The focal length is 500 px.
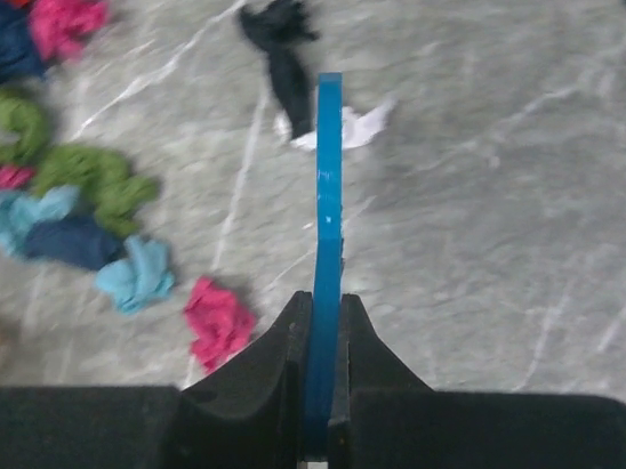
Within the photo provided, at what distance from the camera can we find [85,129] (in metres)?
0.311

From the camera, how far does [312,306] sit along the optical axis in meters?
0.135

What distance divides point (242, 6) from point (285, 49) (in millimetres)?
53

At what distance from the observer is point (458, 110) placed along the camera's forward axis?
0.316 m

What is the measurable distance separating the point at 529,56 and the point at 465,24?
0.047m

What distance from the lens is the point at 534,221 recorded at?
0.325 metres

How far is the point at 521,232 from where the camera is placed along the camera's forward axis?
0.326m

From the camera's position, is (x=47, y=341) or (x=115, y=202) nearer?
(x=115, y=202)

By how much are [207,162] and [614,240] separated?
0.914ft

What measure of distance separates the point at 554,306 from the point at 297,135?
21.1 centimetres

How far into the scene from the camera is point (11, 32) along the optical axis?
0.285 m

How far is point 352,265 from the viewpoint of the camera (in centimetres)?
32.5

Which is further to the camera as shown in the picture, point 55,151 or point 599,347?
point 599,347

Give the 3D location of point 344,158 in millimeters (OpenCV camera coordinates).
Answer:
(21, -49, 320)

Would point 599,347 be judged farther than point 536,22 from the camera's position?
Yes

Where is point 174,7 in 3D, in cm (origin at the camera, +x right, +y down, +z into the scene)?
(-8.3, -13.7, 30.5)

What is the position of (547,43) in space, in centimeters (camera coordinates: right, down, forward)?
(15.3, -12.4, 31.2)

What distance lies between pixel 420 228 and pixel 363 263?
44mm

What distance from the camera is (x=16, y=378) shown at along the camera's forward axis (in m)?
0.328

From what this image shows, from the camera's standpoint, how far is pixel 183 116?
31.2cm

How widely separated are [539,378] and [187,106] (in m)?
0.299
